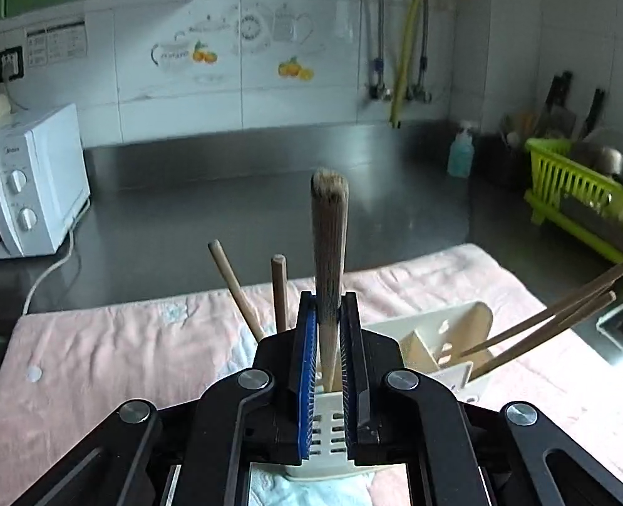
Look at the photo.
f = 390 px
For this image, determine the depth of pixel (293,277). Depth: 62.4cm.
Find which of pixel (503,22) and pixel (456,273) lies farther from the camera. Pixel (503,22), by depth.
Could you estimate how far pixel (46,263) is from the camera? About 62.0cm.
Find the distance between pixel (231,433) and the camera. I'd estimate 6.7cm.
